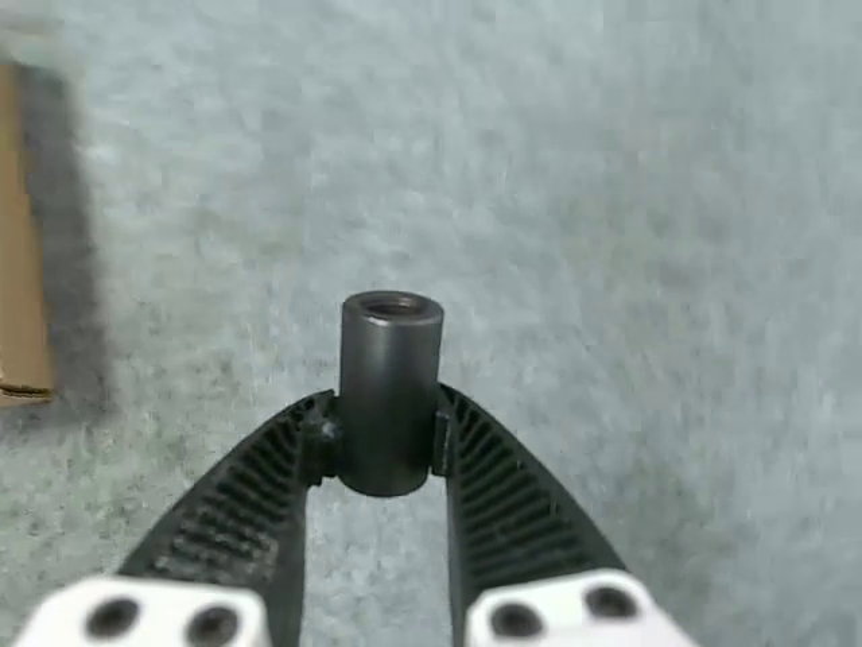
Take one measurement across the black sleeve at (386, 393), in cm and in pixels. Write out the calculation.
True span: about 1.9 cm
Edge pixels: (338, 391), (435, 396)
Apparent span = sqrt((435 - 338)^2 + (396 - 391)^2) = 97 px
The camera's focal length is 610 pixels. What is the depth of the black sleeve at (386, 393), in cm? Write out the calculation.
Distance = focal length * true span / apparent span = 610 * 1.9 / 97 = 11.9 cm
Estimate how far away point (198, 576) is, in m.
0.082
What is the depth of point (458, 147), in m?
0.268
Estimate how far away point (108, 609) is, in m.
0.073
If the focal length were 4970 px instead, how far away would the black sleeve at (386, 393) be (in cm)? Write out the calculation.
Distance = focal length * true span / apparent span = 4970 * 1.9 / 97 = 97.4 cm
